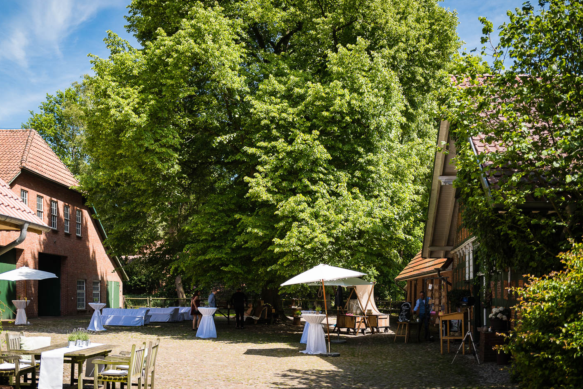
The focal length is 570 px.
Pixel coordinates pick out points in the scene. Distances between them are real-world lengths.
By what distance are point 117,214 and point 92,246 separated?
732cm

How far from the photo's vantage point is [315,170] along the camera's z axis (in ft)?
62.6

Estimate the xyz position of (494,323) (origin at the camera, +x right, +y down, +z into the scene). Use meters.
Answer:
(4.33, 2.74, 12.44)

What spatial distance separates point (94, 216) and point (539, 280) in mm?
30144

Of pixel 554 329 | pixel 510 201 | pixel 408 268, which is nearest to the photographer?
pixel 554 329

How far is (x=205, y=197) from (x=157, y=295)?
2129 centimetres

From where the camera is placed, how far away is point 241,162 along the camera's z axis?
22.8 meters

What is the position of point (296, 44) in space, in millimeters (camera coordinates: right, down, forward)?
(206, -6140, 23320)

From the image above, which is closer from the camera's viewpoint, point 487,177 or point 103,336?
point 487,177

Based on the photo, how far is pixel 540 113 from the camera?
894 cm

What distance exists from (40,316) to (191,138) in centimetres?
1349

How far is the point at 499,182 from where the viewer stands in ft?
29.4

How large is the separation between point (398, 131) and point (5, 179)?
16661mm

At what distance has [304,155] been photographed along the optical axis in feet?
62.1

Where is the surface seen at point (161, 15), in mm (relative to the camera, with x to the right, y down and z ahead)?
(-5297, -7262, 23012)

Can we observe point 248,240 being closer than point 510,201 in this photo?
No

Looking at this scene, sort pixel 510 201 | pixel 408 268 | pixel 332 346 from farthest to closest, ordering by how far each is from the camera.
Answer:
pixel 408 268 → pixel 332 346 → pixel 510 201

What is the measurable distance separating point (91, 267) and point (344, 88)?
20555mm

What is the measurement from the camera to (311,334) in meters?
16.1

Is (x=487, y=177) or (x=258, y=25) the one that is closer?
(x=487, y=177)

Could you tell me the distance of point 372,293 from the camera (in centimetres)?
2580

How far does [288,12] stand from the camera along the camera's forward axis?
22.9m

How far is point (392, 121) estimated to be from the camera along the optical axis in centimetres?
2012
